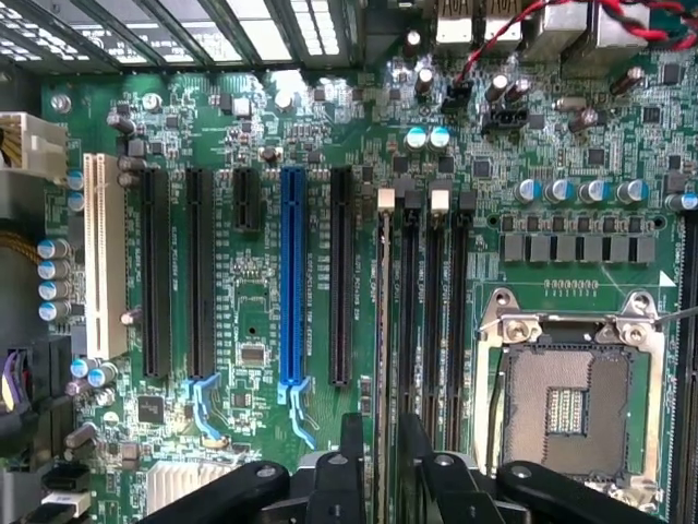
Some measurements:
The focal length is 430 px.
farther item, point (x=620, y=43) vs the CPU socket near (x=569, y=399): CPU socket near (x=569, y=399)
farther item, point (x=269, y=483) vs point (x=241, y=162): point (x=241, y=162)
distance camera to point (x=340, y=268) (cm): 18.0
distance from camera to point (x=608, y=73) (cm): 17.1
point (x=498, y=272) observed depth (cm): 18.0
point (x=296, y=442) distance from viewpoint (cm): 19.1
